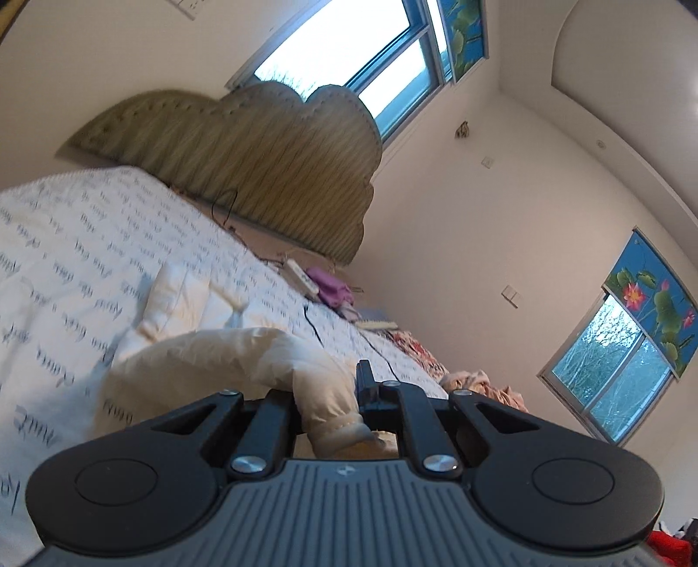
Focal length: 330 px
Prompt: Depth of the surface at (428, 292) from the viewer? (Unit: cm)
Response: Around 245.8 cm.

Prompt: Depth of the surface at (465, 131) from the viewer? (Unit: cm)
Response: Around 240.2 cm.

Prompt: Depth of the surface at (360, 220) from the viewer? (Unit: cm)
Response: Around 225.7 cm.

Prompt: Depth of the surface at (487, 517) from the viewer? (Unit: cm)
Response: Around 4.2 cm.

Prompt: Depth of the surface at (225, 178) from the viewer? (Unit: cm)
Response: Around 115.2 cm.

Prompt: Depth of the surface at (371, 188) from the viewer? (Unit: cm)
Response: Around 205.5 cm.

